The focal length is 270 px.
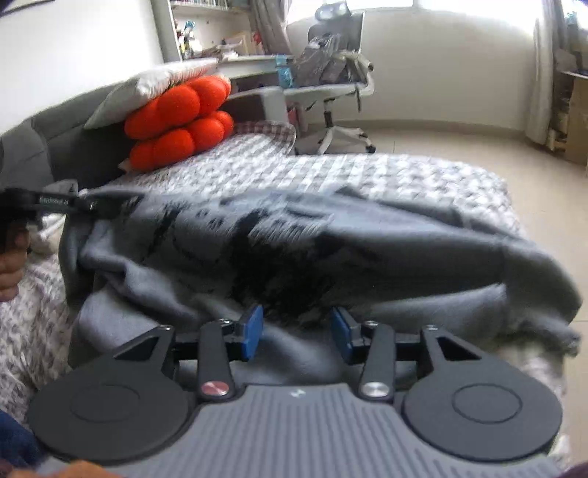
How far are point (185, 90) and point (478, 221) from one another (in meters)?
0.811

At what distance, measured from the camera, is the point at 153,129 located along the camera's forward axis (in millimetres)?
691

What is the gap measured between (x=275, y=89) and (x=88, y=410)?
3.475 ft

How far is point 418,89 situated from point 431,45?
1.389 feet

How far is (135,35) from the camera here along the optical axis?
1000mm

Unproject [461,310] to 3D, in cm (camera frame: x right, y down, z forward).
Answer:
(9.7, 3.8, 13.5)

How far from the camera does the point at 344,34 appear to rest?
1383mm

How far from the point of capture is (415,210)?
20.8 centimetres

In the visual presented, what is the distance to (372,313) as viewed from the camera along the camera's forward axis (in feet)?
0.532

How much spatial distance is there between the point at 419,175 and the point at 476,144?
1.824 m

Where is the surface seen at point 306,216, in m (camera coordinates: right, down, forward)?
(0.009, -0.022, 0.210)

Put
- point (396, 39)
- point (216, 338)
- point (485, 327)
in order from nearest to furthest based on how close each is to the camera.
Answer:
point (216, 338), point (485, 327), point (396, 39)

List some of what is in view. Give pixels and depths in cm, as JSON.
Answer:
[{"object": "quilted bed cover", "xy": [368, 173], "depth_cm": 36.1}, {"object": "grey knit sweater", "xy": [330, 254], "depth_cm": 18.2}]

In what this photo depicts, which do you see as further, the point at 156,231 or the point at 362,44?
the point at 362,44

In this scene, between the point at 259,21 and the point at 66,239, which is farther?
the point at 259,21

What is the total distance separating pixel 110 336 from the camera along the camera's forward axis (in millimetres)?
160

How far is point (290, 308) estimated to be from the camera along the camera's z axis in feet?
0.609

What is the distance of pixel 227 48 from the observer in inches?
49.34
